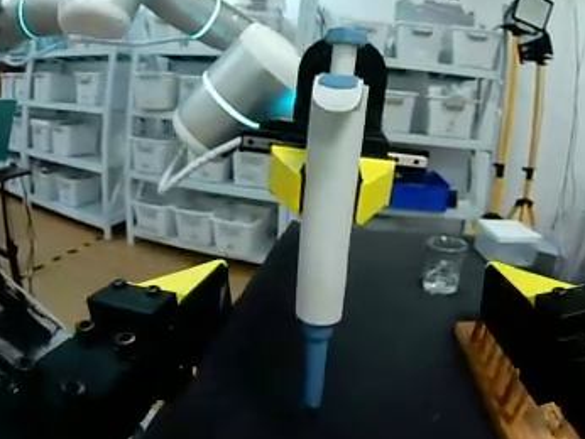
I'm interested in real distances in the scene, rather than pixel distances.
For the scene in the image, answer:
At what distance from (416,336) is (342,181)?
352 millimetres

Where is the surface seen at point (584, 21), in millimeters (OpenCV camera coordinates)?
(2260, -1461, 1759)

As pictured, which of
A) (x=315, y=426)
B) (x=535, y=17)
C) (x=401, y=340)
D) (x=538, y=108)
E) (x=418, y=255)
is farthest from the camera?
(x=538, y=108)

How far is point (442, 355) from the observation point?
381 mm

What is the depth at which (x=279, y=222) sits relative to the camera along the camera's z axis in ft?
7.119

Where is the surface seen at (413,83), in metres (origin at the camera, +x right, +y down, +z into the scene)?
(0.786, -0.885, 2.120)

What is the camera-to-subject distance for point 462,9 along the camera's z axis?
6.556 ft

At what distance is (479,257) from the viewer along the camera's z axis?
26.41 inches

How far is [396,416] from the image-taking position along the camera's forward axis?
29.4cm

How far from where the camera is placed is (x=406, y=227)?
229.2 cm

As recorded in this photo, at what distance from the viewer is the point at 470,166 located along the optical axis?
224.0 cm

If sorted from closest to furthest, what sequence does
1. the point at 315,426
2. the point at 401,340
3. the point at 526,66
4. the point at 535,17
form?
1. the point at 315,426
2. the point at 401,340
3. the point at 535,17
4. the point at 526,66

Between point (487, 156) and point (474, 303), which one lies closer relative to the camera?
point (474, 303)

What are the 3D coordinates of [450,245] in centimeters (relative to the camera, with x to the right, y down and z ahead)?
(25.4, 5.0, 54.4)

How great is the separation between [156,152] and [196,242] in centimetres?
62.9

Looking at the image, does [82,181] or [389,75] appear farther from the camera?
[82,181]

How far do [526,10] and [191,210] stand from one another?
2.356 metres

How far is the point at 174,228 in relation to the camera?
92.49 inches

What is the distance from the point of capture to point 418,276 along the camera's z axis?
0.605 m

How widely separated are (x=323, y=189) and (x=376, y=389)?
277 mm

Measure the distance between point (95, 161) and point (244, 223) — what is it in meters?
1.360

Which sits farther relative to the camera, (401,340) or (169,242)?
(169,242)

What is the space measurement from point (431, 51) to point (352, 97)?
2002 mm
